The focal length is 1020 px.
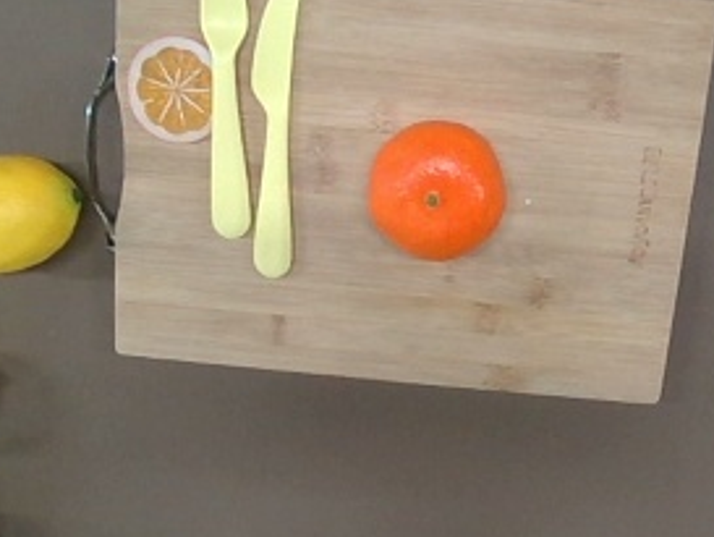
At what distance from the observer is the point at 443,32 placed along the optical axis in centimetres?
56.0

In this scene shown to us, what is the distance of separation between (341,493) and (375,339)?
0.358 ft

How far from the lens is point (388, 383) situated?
62.4 centimetres

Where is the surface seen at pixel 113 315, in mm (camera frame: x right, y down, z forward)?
(-144, 29, 626)

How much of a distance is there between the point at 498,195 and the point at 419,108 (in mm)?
74

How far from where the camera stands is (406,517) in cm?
64.5

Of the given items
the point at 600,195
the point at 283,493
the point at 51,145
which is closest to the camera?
the point at 600,195

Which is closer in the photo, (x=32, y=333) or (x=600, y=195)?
(x=600, y=195)

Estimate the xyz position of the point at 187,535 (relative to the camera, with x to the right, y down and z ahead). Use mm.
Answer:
(-107, 172, 664)

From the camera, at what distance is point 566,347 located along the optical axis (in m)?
0.596

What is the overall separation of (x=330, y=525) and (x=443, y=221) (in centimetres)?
23.5

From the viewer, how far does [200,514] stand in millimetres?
659

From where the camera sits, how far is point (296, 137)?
0.583 meters

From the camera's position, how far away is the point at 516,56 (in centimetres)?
55.8

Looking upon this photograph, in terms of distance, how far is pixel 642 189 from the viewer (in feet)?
1.866

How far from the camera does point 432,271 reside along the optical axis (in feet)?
1.949

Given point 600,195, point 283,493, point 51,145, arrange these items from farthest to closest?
point 283,493, point 51,145, point 600,195

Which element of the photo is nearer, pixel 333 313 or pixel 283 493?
pixel 333 313

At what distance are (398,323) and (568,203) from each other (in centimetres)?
12.3

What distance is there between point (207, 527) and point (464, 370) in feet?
0.651

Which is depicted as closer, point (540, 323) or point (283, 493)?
point (540, 323)

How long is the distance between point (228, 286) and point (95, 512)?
7.11 inches

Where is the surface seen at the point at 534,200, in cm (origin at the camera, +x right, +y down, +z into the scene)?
(10.3, -3.9, 57.7)
